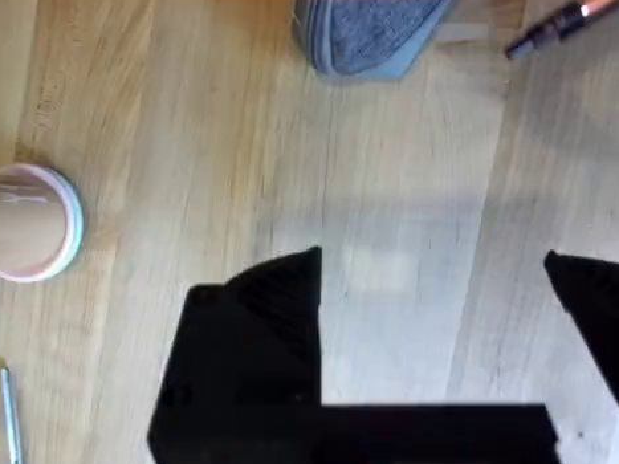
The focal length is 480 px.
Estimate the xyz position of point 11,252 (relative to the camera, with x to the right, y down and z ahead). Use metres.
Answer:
(-0.180, 0.012, 0.296)

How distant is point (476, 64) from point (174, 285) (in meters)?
0.232

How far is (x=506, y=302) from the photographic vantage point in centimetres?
27.1

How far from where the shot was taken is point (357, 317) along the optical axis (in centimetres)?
29.3

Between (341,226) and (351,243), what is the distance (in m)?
0.012

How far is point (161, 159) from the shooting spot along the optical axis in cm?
32.5

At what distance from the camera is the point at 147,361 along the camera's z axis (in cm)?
32.7

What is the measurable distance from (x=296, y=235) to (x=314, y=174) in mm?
40

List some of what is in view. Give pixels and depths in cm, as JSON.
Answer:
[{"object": "bag", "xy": [366, 33], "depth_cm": 24.6}]

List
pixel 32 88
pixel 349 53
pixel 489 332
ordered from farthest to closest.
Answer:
pixel 32 88 > pixel 489 332 > pixel 349 53

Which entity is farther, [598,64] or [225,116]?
[225,116]

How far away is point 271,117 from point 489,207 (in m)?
0.144

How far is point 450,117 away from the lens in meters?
0.280

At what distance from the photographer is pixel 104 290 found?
336mm

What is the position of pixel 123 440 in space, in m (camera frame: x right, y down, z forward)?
(-0.127, 0.143, 0.332)

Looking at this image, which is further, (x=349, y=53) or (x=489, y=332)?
(x=489, y=332)

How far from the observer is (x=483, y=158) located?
27.5cm

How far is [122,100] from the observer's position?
0.332 metres
